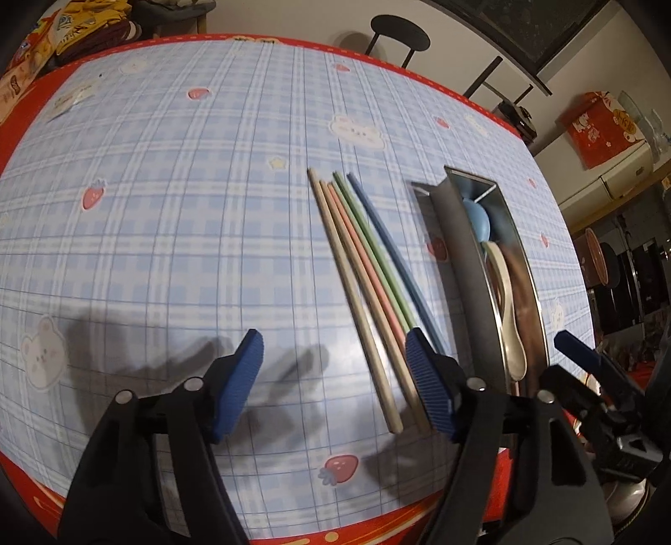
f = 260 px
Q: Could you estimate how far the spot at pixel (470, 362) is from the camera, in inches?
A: 8.1 inches
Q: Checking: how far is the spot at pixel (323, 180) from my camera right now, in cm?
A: 21.4 centimetres
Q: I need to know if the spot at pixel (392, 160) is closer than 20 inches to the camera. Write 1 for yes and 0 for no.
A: 1
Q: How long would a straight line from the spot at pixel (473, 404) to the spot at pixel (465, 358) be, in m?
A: 0.165 metres
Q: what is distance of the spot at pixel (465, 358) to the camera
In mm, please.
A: 206 millimetres
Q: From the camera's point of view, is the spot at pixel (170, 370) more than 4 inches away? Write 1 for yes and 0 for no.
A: 1
